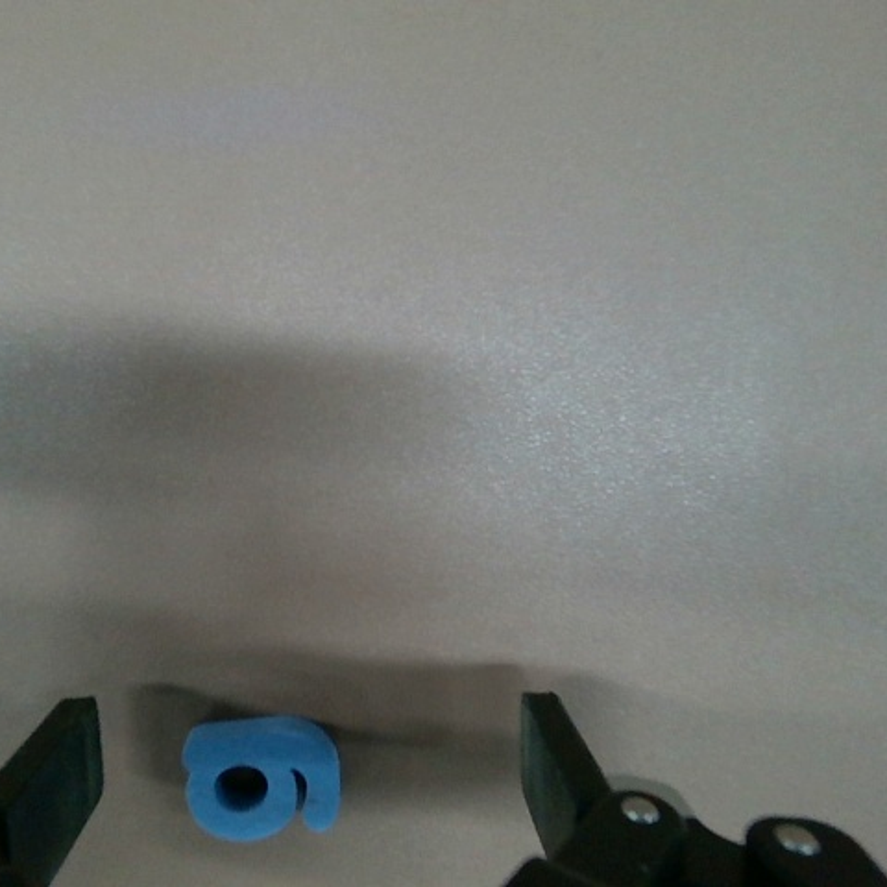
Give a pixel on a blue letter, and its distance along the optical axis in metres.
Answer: (259,778), 0.16 meters
